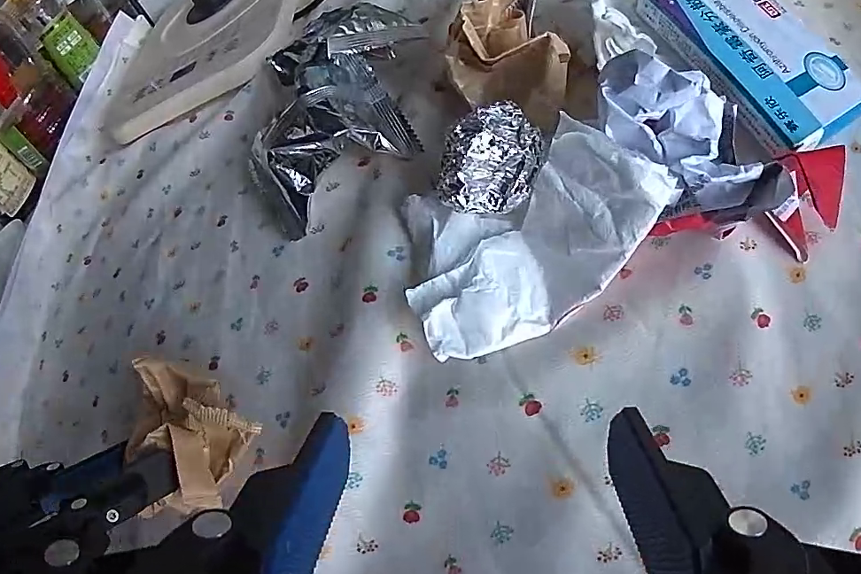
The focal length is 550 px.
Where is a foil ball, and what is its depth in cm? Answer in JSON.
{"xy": [490, 159], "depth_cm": 19.8}
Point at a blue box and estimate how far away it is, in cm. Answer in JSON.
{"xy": [751, 52], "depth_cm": 20.2}
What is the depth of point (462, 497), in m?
0.18
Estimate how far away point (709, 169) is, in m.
0.17
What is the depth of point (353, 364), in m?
0.21
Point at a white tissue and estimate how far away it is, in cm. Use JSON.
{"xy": [530, 247], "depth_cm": 21.4}
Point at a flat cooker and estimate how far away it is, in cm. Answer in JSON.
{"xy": [211, 43], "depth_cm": 35.5}
